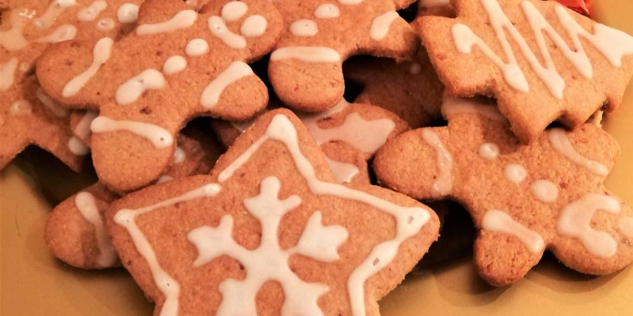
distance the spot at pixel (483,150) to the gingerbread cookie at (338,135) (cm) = 3.5
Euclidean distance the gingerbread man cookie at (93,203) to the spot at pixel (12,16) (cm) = 6.0
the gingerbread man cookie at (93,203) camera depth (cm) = 21.1
